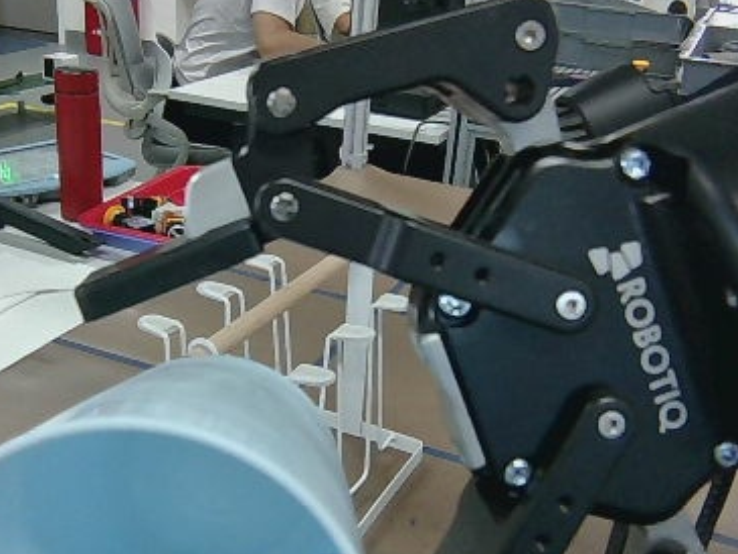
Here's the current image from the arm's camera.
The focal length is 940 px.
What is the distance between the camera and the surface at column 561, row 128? about 204 millimeters
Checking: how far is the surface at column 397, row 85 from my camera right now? about 179 millimeters
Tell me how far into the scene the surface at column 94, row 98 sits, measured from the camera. about 1322 millimeters
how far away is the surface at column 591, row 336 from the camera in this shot about 189 millimeters
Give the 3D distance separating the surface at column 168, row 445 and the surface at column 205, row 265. about 54 millimeters
